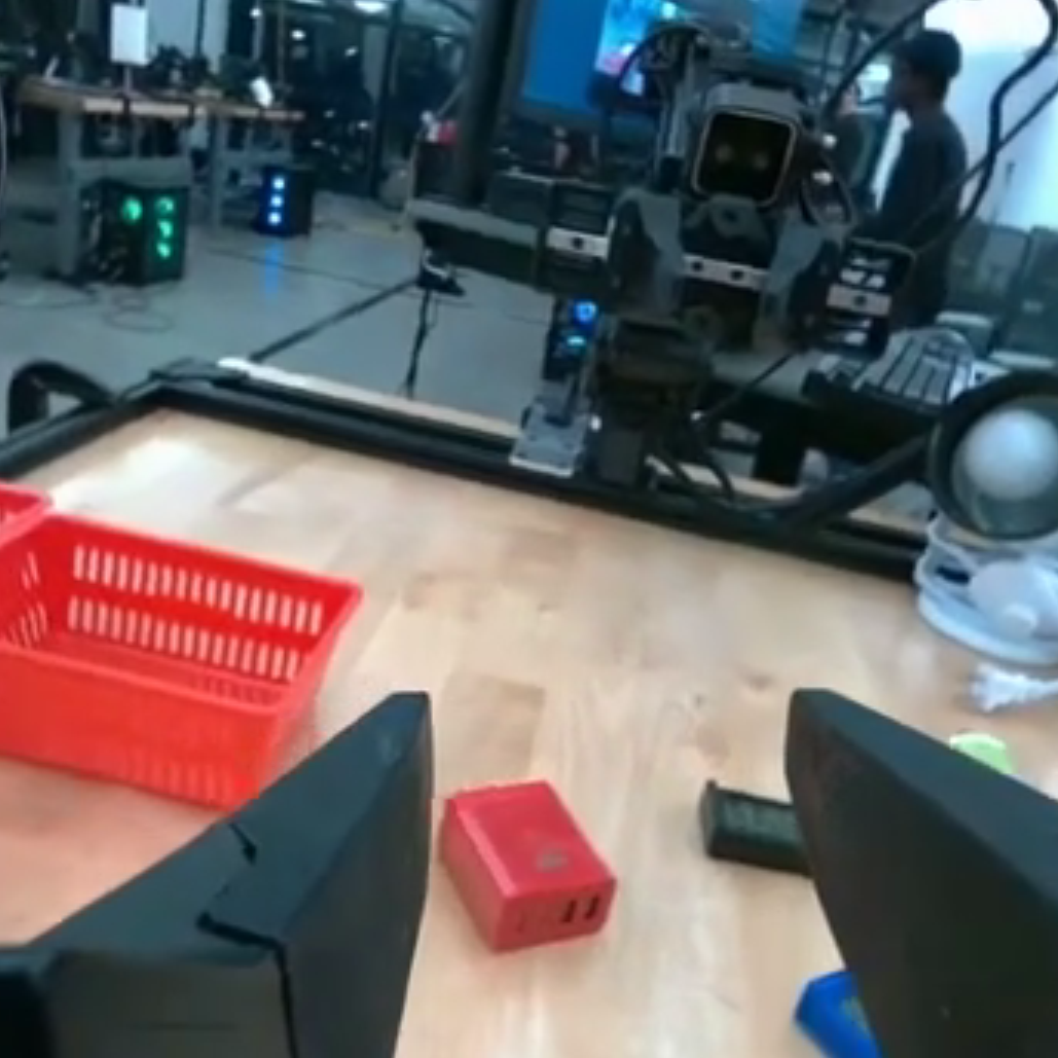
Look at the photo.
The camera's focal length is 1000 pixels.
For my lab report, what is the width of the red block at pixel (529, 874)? 4.8 cm
